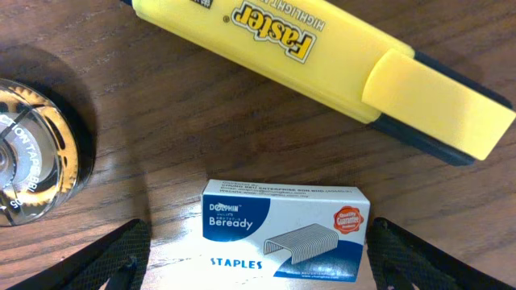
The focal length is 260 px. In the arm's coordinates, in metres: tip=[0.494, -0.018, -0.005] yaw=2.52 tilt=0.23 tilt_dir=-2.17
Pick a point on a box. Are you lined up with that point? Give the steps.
Box: at (284, 230)
Where the gripper would land: (255, 239)
Offset right in the image ≈ 0.009 m
Offset up in the image ≈ 0.010 m
Image right, in the arm's axes = (cos(yaw), sin(yaw)) = (cos(2.52), sin(2.52)) = (-0.813, 0.582)
Image up, in the arm's axes = (-sin(yaw), cos(yaw)) = (-0.582, -0.813)
Move = offset right · image right + offset up · image up = 0.009 · (-0.813, 0.582) + 0.010 · (-0.582, -0.813) = (-0.013, -0.003) m
New position = tip + move = (0.494, -0.018) + (-0.013, -0.003) = (0.481, -0.021) m
Distance to move = √((-0.013)² + (-0.003)²) = 0.013 m
Lined up (within 0.02 m)? 0.013 < 0.02, so yes
